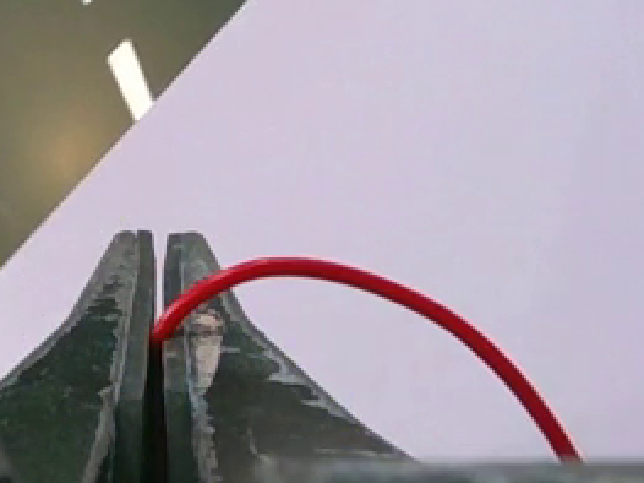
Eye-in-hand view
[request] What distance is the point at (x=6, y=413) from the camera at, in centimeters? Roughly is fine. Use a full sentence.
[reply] The camera is separated from the point at (x=6, y=413) by 8 centimeters.
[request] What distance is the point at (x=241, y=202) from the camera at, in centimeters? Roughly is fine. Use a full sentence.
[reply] The camera is separated from the point at (x=241, y=202) by 71 centimeters.
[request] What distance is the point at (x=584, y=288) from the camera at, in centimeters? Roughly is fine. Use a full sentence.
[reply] The camera is separated from the point at (x=584, y=288) by 70 centimeters.
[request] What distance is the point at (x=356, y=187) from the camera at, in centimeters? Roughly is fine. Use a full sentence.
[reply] The camera is separated from the point at (x=356, y=187) by 71 centimeters.
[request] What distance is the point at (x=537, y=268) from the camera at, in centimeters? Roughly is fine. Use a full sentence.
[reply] The camera is separated from the point at (x=537, y=268) by 71 centimeters.
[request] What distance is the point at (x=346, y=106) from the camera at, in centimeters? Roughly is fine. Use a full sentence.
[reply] The camera is separated from the point at (x=346, y=106) by 72 centimeters.
